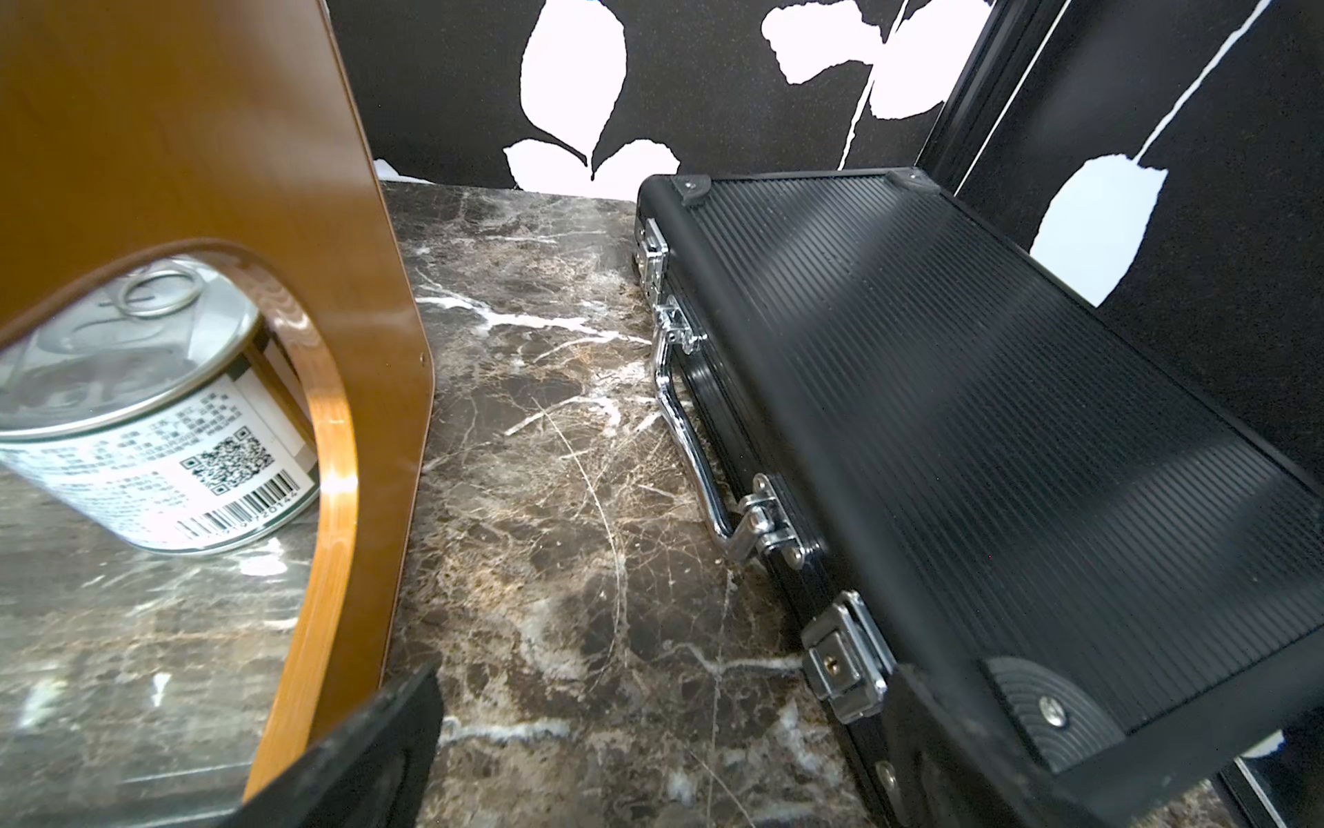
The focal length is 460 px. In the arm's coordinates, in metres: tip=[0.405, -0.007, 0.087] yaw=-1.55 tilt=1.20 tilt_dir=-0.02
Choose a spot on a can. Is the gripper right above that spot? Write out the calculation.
Can: at (136, 408)
Where the gripper would land: (634, 757)
Offset right in the image ≈ -0.132 m
Offset up in the image ≈ 0.053 m
Image right, in the arm's axes = (cos(yaw), sin(yaw)) = (cos(-1.55), sin(-1.55)) = (0.021, -1.000)
Image up, in the arm's axes = (-sin(yaw), cos(yaw)) = (1.000, 0.021)
Move = offset right × image right + offset up × image up = -0.132 × (0.021, -1.000) + 0.053 × (1.000, 0.021) = (0.050, 0.133) m
New position = tip + move = (0.405, -0.007) + (0.050, 0.133) = (0.455, 0.126) m
Distance to move = √(0.050² + 0.133²) = 0.142 m
Lined up (within 0.02 m)? 0.142 ≥ 0.02, so no
